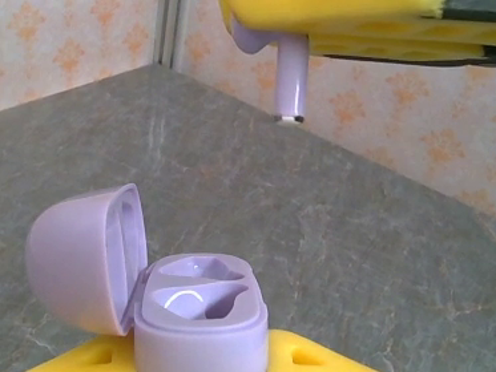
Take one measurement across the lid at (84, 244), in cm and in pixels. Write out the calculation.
Real size ≈ 2.0 cm
Edges: (81, 195), (91, 330)
Apparent size = √((91 - 81)² + (330 - 195)²) = 135 px
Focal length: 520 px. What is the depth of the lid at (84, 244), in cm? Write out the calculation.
Distance = focal length · real size / apparent size = 520 · 2.0 / 135 = 7.7 cm
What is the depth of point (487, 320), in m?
0.485
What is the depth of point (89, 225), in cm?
7.3
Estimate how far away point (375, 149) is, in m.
0.764
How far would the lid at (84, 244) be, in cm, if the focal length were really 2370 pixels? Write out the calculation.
Distance = focal length · real size / apparent size = 2370 · 2.0 / 135 = 35.1 cm
